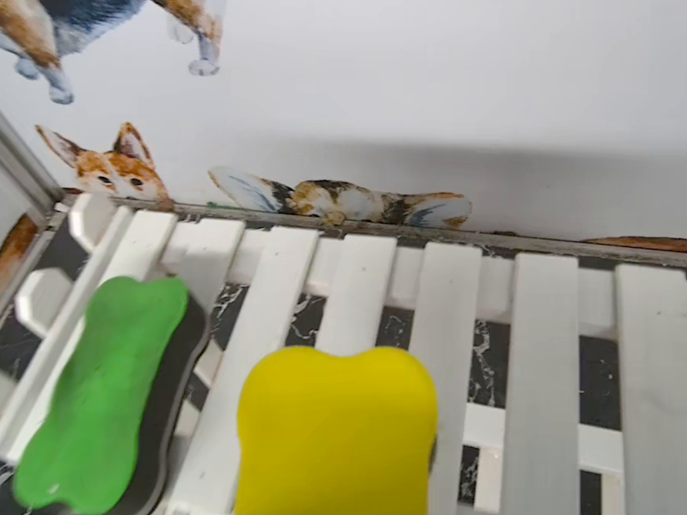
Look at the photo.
Prompt: What's the range from the camera to the yellow eraser near (333,479) (millimeters)? No need to be exact. Answer in JSON.
Response: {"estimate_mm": 90}

Prompt: How far away does the point at (0,68) sit from the point where this was shot (millimeters)? No need to be exact. Answer in JSON.
Response: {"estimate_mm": 557}

Prompt: From where this photo was taken, how far away is the point at (67,108) (millimeters)? No need to be exact. Answer in JSON.
Response: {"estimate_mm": 580}

Prompt: Tell me the depth offset from the green eraser near (105,397) to the point at (400,49). (in millimeters) No need to be exact. Answer in JSON.
Response: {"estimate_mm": 270}

Prompt: Tell me the distance from the viewpoint to the point at (414,386). (in millimeters) No need to be exact. Answer in JSON.
Response: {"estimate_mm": 97}

